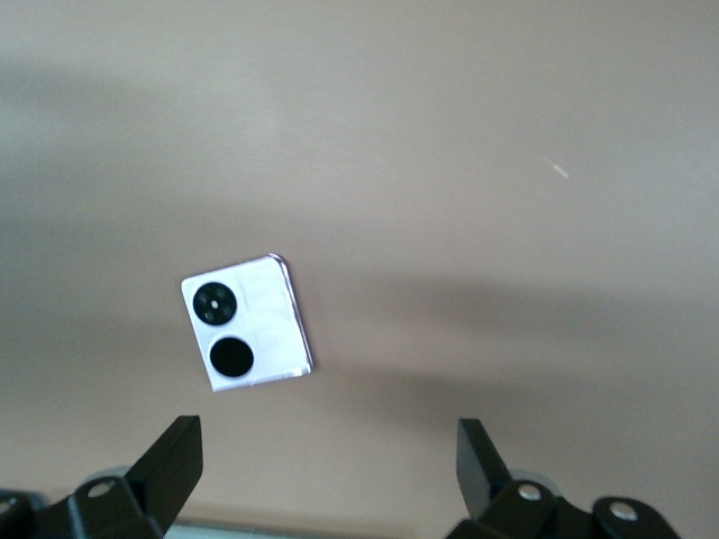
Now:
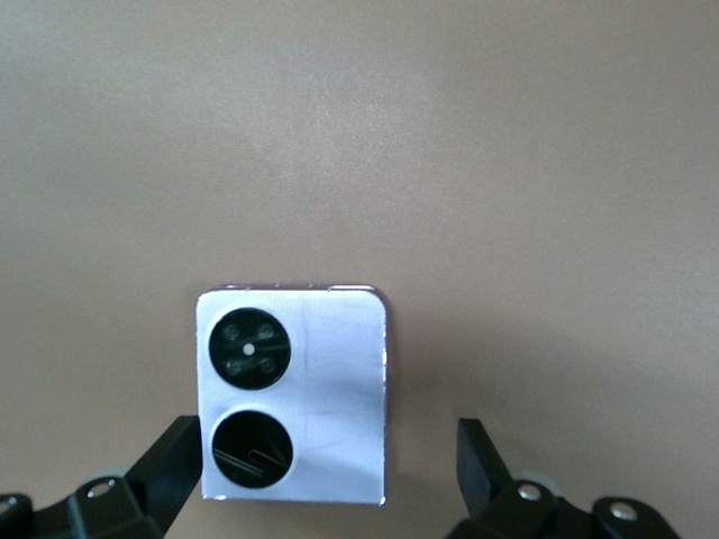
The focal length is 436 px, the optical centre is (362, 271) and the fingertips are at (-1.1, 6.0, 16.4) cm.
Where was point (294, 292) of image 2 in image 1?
[230, 268]
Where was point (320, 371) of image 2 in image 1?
[255, 307]
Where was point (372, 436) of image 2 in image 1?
[294, 333]
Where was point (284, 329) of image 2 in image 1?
[230, 289]
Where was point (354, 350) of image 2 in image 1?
[270, 292]
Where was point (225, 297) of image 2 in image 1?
[195, 279]
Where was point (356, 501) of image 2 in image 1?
[296, 371]
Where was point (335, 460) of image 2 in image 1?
[277, 352]
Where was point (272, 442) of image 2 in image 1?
[240, 351]
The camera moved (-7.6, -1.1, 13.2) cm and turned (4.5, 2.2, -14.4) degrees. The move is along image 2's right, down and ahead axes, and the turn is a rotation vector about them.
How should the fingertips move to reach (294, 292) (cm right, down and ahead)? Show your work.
Same point in image 1: (230, 268)
Lens distortion: small
Without the rotation = (230, 268) rotated by (-4.5, -2.2, 14.4) degrees = (212, 267)
Disparity in x = 212 - 294 = -82 px
Pixels from centre = 212 - 362 = -150 px
Depth = (focal length * move right - pixels from centre * move ahead) / disparity = (436 * (-7.6) - (-150) * 13.2) / (-82) = (-3313.6 - (-1980)) / (-82) = -1333.6 / (-82) = 16.3 cm
Right of the camera = (x - centre x) * depth / focal length = (294 - 362) * 16.3 / 436 = -2.5 cm
Down from the camera = (y - centre y) * depth / focal length = (292 - 271) * 16.3 / 436 = 0.8 cm
Offset = (right, down, depth) - fingertips = (-2.5, 0.8, 16.3) - (-1.1, 6.0, 16.4) = (-1.4, -5.2, -0.1) cm
Between the fingers? no
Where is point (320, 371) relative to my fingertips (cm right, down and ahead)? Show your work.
Same point in image 1: (255, 307)
Lens distortion: small
Without the rotation = (255, 307) rotated by (-4.5, -2.2, 14.4) degrees = (226, 311)
Disparity in x = 226 - 320 = -94 px
Pixels from centre = 226 - 362 = -136 px
Depth = (focal length * move right - pixels from centre * move ahead) / disparity = (436 * (-7.6) - (-136) * 13.2) / (-94) = (-3313.6 - (-1795.2)) / (-94) = -1518.4 / (-94) = 16.2 cm
Right of the camera = (x - centre x) * depth / focal length = (320 - 362) * 16.2 / 436 = -1.6 cm
Down from the camera = (y - centre y) * depth / focal length = (371 - 271) * 16.2 / 436 = 3.7 cm
Offset = (right, down, depth) - fingertips = (-1.6, 3.7, 16.2) - (-1.1, 6.0, 16.4) = (-0.5, -2.3, -0.2) cm
Between the fingers? no
